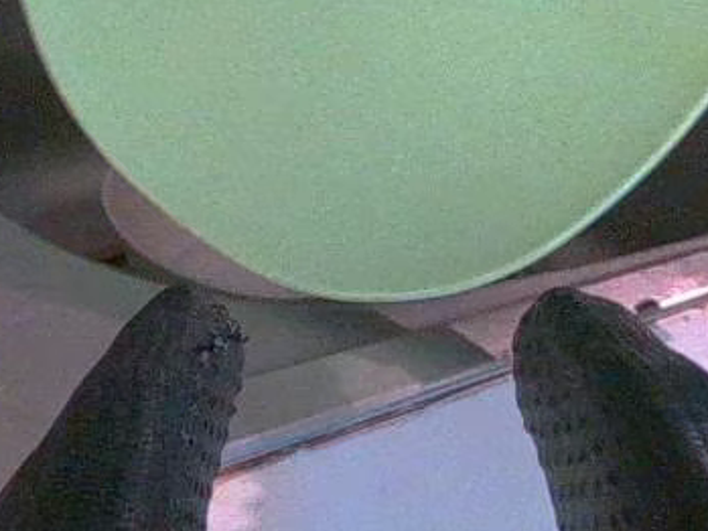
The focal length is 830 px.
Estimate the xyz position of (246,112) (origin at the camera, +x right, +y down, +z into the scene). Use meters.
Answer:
(-0.028, -0.039, 0.212)

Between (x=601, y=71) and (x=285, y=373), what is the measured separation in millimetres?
107

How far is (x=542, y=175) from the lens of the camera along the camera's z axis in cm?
20.4

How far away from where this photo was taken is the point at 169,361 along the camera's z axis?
83 millimetres

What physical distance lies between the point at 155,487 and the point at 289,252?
0.455 feet

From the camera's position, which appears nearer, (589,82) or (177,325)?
(177,325)

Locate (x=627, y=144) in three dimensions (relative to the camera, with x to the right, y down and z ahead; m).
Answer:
(0.065, -0.028, 0.199)

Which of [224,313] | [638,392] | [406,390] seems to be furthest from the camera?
[406,390]

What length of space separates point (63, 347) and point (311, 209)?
69mm

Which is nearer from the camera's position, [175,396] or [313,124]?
[175,396]

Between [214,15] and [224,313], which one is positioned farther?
[214,15]

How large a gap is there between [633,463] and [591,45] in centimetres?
15.7

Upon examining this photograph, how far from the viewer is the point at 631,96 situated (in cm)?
20.2

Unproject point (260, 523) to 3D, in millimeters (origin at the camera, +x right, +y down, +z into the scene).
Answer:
(-19, 53, 165)

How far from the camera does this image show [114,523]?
6.2cm

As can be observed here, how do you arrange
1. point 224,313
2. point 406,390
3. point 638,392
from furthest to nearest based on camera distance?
point 406,390, point 224,313, point 638,392

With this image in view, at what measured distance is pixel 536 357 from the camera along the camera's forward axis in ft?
0.322

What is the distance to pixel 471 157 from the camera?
208 mm

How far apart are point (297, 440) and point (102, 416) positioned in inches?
4.48

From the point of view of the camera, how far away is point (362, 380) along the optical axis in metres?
0.200

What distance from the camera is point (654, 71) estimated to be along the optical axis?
202 millimetres

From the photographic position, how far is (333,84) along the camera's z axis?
0.695ft

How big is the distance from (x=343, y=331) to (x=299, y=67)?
0.069m
